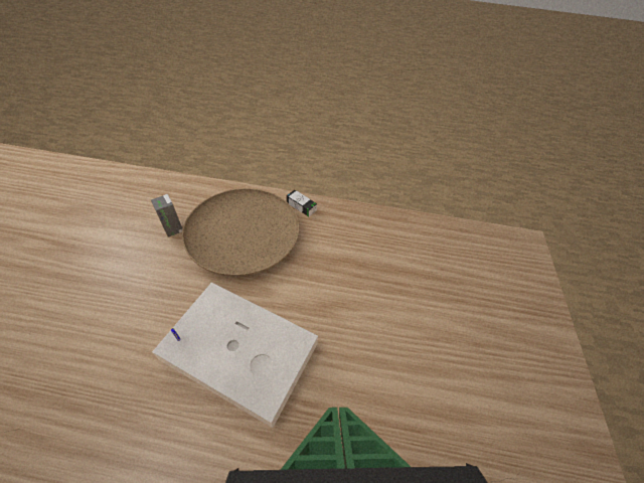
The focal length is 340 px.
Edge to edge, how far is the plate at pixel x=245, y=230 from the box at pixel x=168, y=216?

6 mm

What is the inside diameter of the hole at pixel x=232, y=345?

15 mm

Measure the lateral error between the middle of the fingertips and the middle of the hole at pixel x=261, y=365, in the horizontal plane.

120 mm

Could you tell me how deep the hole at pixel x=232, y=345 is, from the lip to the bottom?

6 mm

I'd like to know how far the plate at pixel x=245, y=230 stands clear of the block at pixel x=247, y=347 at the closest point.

21 mm

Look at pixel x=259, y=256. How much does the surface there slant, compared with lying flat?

2 deg

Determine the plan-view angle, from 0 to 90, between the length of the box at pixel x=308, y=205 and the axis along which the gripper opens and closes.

40 deg

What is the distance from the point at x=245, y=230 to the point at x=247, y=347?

216 mm

